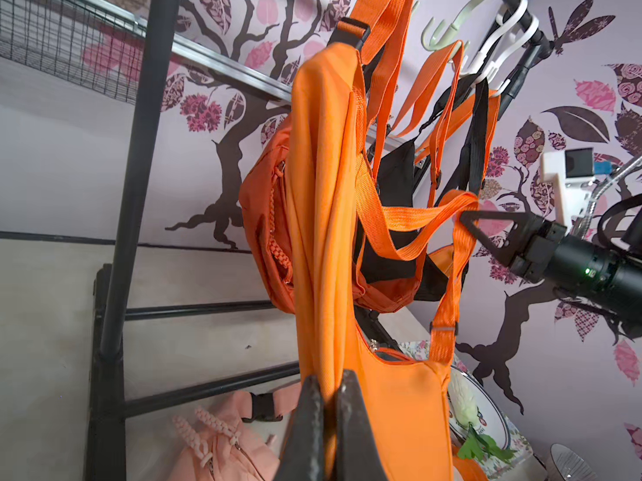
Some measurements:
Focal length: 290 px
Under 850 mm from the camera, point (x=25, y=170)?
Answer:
yes
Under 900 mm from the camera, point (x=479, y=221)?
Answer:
yes
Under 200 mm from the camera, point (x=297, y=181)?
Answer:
yes
